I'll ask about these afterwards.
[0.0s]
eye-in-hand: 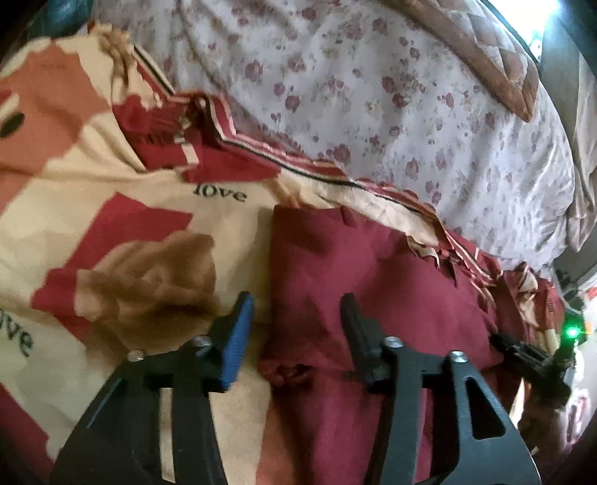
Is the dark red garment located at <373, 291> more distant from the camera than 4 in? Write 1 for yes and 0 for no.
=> 1
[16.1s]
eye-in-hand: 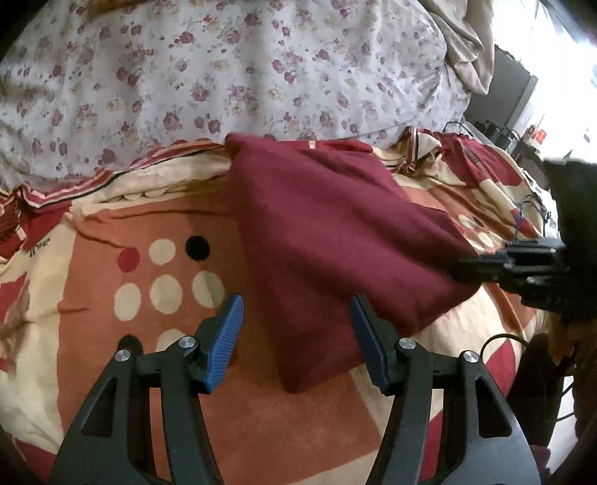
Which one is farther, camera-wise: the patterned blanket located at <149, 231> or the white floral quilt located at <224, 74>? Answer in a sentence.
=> As for the patterned blanket located at <149, 231> and the white floral quilt located at <224, 74>, the farther away is the white floral quilt.
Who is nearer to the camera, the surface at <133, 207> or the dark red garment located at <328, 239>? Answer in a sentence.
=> The nearer to the camera, of the surface at <133, 207> and the dark red garment located at <328, 239>, is the dark red garment located at <328, 239>.
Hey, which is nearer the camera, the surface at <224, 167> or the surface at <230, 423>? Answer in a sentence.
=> Between the surface at <224, 167> and the surface at <230, 423>, the one closer to the camera is the surface at <230, 423>.
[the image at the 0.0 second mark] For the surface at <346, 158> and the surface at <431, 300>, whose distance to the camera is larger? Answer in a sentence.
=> Of the surface at <346, 158> and the surface at <431, 300>, the more distant from the viewpoint is the surface at <346, 158>.
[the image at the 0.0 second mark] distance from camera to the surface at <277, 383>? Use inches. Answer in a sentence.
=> The distance between the lens and the surface at <277, 383> is 4.7 in.
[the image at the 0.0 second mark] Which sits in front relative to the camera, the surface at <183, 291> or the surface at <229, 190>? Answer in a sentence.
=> Depth-wise, of the surface at <183, 291> and the surface at <229, 190>, the nearer is the surface at <183, 291>.
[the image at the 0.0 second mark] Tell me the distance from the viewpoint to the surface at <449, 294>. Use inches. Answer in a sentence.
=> The estimated depth of the surface at <449, 294> from the camera is 8.0 in.
